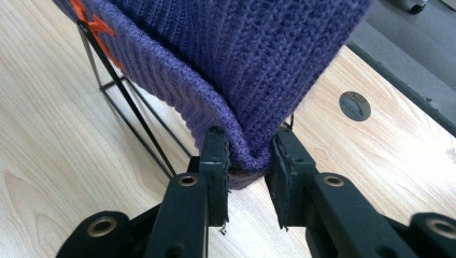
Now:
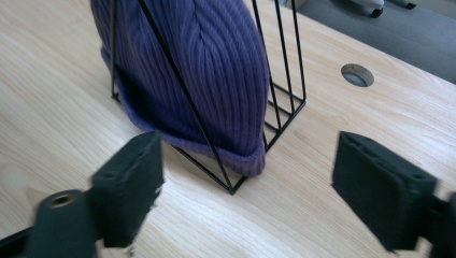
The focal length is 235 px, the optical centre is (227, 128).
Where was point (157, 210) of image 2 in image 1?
hidden
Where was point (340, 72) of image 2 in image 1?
[338, 99]
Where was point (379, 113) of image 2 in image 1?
[362, 153]
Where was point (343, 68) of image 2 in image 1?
[343, 94]
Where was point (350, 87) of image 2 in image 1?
[342, 119]
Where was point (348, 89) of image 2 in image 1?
[340, 121]
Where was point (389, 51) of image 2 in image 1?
[416, 55]
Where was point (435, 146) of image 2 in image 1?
[405, 198]
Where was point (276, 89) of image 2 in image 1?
hidden
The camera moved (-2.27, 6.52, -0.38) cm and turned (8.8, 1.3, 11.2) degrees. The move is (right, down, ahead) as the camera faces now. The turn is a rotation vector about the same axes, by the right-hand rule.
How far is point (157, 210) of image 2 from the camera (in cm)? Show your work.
Same point in image 1: hidden, so can't triangulate
Estimated depth ≈ 22.2 cm
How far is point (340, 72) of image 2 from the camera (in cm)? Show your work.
Same point in image 1: (338, 99)
Lens distortion: small
Without the rotation = (338, 99) rotated by (-8.8, -1.3, -11.2) degrees = (326, 115)
Disparity in y = 115 - 72 = 43 px
Pixels from centre = 115 - 128 = -13 px
Depth = (focal length × move down - pixels from centre × move ahead) / disparity = (235 × 6.52 - (-13) × (-0.38)) / 43 = (1532.2 - 4.94) / 43 = 1527.26 / 43 = 35.5 cm
